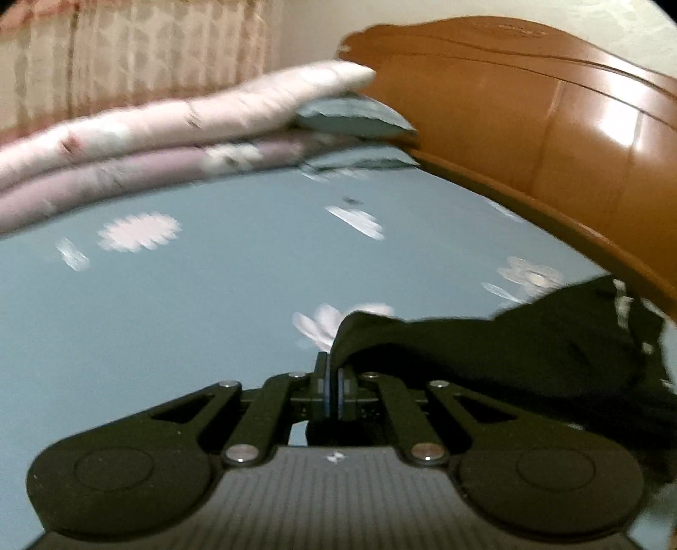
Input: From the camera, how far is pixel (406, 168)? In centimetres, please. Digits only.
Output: 103.3
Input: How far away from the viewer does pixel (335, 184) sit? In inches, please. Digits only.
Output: 30.7
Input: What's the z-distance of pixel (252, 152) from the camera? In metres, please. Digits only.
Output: 0.782
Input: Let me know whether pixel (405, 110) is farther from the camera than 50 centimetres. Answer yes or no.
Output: Yes.
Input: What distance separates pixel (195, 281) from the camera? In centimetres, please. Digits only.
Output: 39.1
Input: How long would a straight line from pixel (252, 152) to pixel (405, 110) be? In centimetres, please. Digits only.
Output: 65.5
